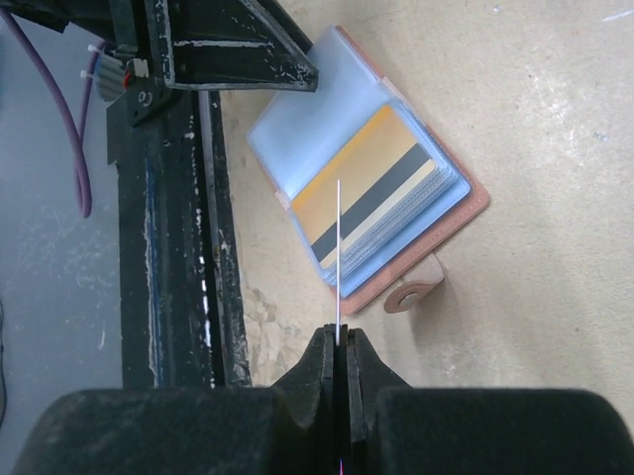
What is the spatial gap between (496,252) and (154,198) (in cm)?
29.9

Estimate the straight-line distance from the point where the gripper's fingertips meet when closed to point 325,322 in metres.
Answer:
0.12

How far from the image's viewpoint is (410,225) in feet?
0.74

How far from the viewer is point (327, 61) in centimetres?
25.4

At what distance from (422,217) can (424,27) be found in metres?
0.12

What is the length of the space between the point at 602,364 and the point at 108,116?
47.9 centimetres

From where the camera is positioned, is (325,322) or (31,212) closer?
(325,322)

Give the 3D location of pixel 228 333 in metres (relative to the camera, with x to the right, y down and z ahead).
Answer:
(-0.064, 0.070, 0.316)

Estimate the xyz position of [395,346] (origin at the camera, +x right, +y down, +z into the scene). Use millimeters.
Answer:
(43, 60, 231)

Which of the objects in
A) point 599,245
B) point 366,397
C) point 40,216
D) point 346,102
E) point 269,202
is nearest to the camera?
point 366,397

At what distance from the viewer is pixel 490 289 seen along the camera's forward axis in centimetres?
20.3

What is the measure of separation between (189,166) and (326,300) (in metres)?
0.18

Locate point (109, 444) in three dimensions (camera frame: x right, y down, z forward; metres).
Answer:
(-0.015, 0.015, 0.032)

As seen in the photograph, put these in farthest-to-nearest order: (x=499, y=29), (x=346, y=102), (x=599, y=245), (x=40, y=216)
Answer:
(x=40, y=216) → (x=346, y=102) → (x=499, y=29) → (x=599, y=245)

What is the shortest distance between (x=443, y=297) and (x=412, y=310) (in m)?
0.02

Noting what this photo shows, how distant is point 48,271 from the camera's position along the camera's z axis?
49.9 cm

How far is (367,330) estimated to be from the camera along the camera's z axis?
0.24 metres

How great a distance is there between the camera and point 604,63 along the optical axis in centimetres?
18.5

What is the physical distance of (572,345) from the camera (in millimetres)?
178

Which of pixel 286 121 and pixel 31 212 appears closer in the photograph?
pixel 286 121

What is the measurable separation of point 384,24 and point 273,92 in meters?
0.10

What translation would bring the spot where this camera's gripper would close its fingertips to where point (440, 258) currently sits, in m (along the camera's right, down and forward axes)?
(0.057, -0.026, 0.077)

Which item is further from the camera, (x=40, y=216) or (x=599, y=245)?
(x=40, y=216)

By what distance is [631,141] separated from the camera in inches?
6.88

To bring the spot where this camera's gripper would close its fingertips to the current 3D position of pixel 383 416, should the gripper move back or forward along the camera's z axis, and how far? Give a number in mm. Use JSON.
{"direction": "back", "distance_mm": 112}

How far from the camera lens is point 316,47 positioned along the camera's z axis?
0.893 ft

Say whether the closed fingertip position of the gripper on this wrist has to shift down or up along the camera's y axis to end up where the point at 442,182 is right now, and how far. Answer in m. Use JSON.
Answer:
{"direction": "up", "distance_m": 0.065}
